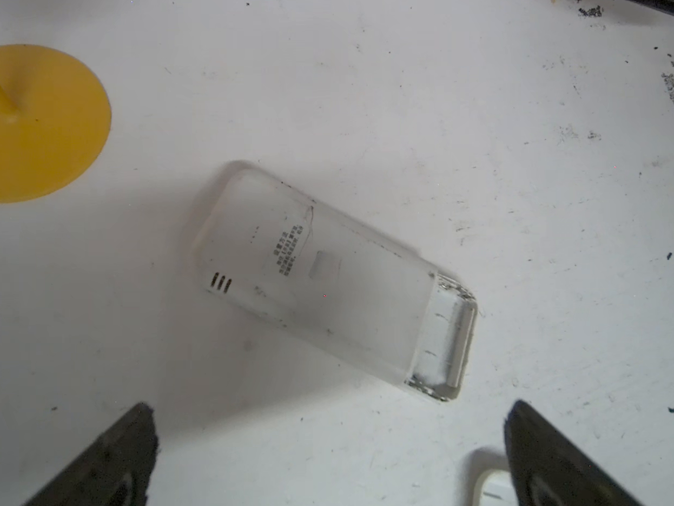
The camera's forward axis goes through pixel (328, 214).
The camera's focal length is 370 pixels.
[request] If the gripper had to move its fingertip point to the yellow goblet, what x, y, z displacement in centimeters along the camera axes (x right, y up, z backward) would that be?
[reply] (-13.9, 8.6, -6.5)
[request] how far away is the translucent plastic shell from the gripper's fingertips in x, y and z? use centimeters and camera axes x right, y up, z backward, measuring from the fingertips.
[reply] (0.2, 2.2, -6.5)
